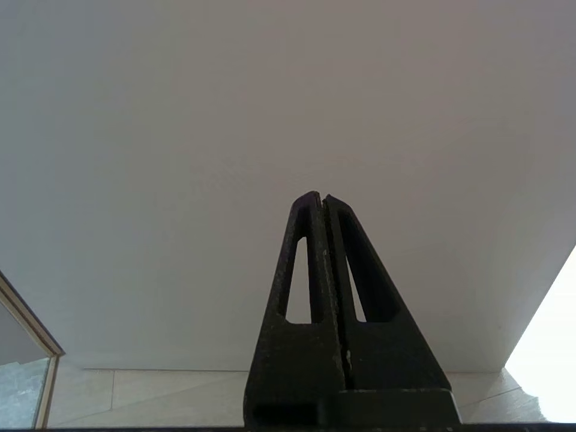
Euclidean distance the point at (127, 198) to the point at (4, 253) (centimetres):
26.6
the point at (549, 119) compared to the point at (4, 253), nearer:
point at (549, 119)
viewer distance to the point at (496, 410) (centimetres):
79.0
Euclidean the point at (133, 80)–the point at (42, 330) (centimetres):
65.0
